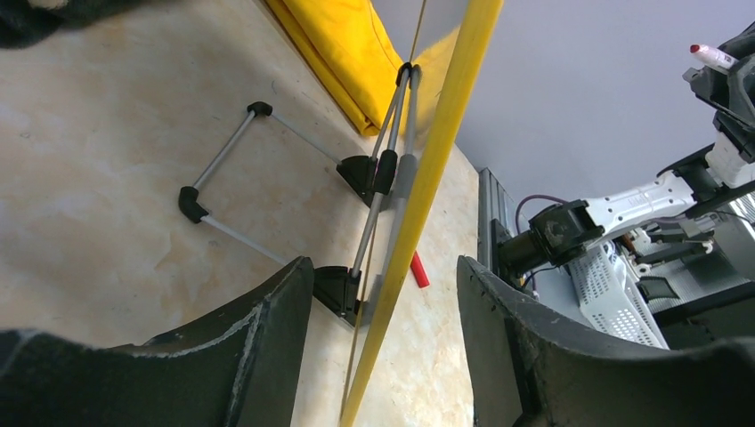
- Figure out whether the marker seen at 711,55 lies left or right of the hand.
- right
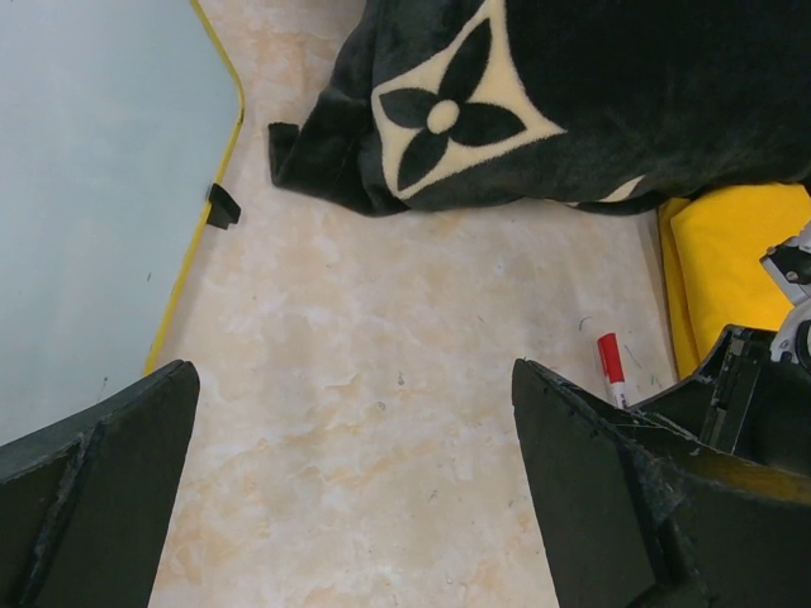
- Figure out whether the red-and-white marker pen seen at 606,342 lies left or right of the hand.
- right
